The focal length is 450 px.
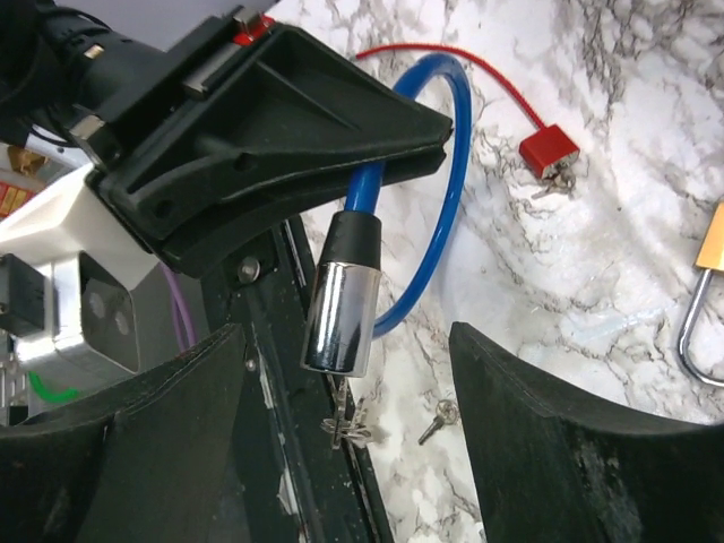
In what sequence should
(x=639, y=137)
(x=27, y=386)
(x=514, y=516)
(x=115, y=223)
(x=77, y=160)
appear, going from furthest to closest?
(x=27, y=386), (x=77, y=160), (x=639, y=137), (x=115, y=223), (x=514, y=516)

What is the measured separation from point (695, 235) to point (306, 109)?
0.277 meters

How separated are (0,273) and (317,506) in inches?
13.18

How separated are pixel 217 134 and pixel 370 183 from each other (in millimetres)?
60

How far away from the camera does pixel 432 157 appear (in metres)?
0.187

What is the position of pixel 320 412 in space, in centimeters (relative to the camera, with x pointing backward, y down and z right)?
(-41.2, 12.8, -4.1)

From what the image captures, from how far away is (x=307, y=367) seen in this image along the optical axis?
0.509ft

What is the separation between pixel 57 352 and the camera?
0.476 feet

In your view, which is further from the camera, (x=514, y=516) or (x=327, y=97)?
(x=327, y=97)

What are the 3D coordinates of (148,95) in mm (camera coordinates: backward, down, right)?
(-155, -63, -76)

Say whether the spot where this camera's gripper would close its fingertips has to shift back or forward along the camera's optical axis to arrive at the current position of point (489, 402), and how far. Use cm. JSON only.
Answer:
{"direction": "back", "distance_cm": 5.1}

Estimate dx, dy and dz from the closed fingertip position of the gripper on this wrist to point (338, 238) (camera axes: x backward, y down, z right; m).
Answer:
(-0.013, -0.033, -0.003)

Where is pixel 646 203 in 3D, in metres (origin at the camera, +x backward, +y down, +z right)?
(-0.314, -0.051, 0.201)

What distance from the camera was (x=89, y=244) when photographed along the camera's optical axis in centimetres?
16.3

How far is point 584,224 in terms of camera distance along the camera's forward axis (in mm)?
331

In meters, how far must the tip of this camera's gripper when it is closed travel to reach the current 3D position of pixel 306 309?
0.306

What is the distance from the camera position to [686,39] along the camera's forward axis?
0.323 metres

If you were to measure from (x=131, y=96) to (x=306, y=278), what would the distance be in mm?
310

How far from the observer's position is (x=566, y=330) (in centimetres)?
32.3

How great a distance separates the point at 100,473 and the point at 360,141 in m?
0.136

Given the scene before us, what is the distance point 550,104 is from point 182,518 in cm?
38.2

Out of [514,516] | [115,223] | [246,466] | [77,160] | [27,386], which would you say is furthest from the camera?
[27,386]

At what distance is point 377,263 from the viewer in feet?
0.544

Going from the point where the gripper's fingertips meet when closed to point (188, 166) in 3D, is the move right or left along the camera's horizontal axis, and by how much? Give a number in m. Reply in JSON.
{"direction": "left", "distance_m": 0.054}

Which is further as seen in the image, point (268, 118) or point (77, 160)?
point (77, 160)

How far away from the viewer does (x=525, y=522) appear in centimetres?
7.8

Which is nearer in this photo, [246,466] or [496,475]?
[496,475]
